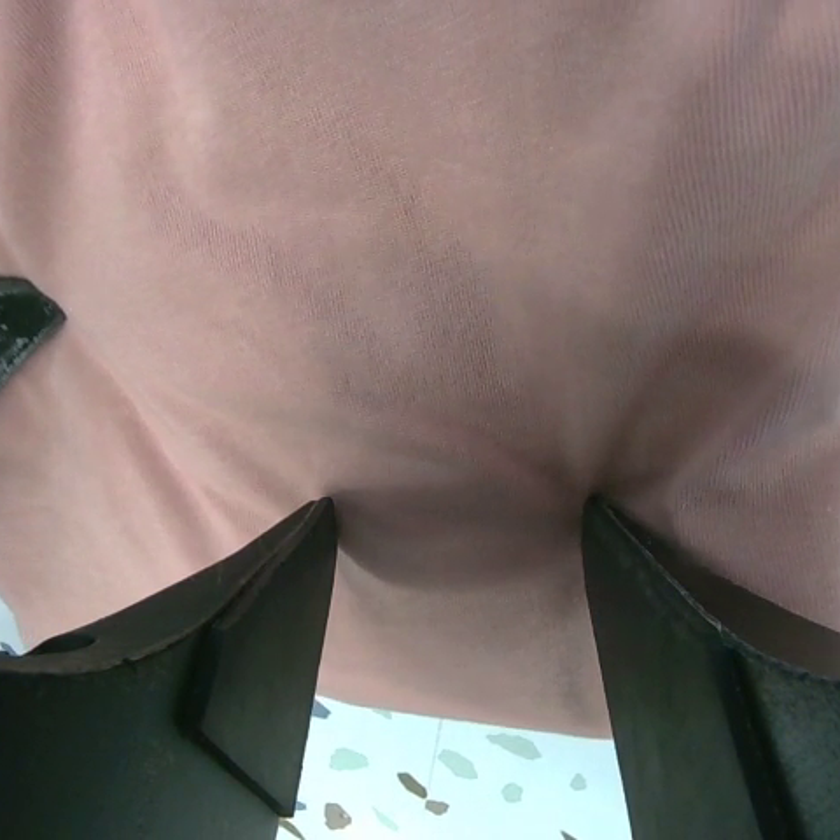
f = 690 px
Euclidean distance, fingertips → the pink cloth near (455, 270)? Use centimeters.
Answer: 5.5 cm
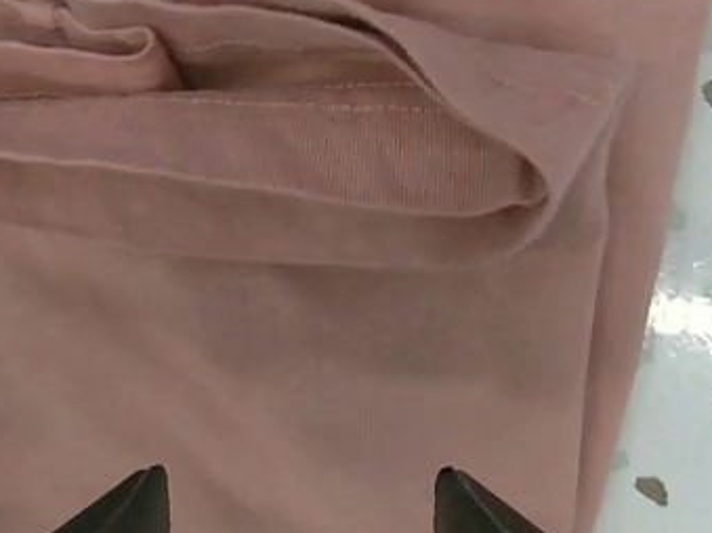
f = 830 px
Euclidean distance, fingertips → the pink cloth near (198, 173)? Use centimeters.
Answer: 5.8 cm
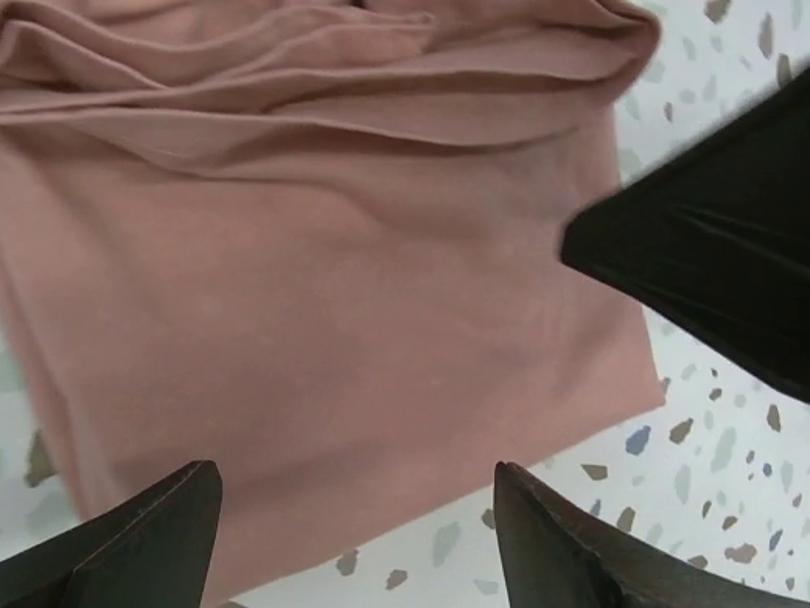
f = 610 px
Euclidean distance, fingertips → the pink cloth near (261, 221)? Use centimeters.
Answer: 8.9 cm
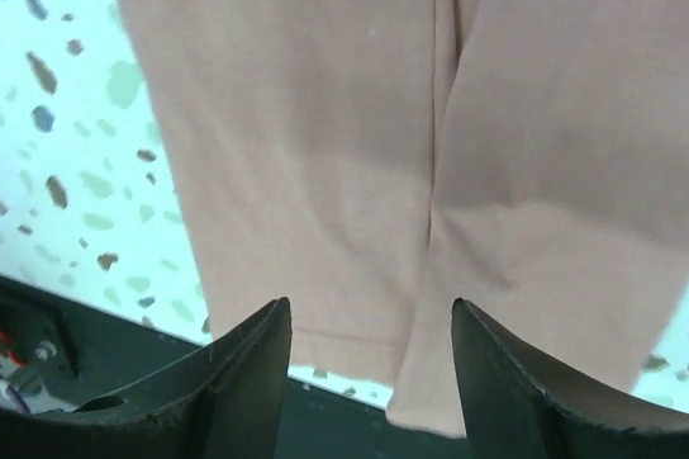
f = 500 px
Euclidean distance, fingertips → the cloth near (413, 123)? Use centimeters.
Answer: 7.7 cm
